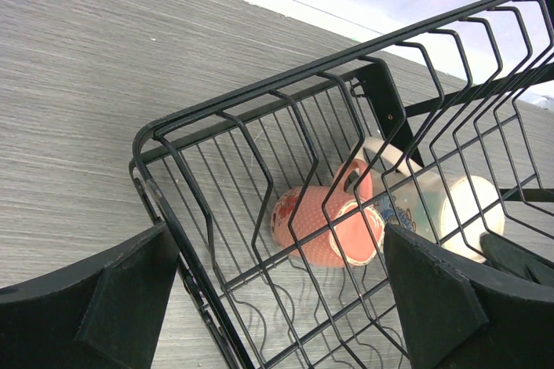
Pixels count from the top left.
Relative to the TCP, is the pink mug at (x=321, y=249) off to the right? Yes.
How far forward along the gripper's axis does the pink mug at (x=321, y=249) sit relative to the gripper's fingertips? 65 millimetres.
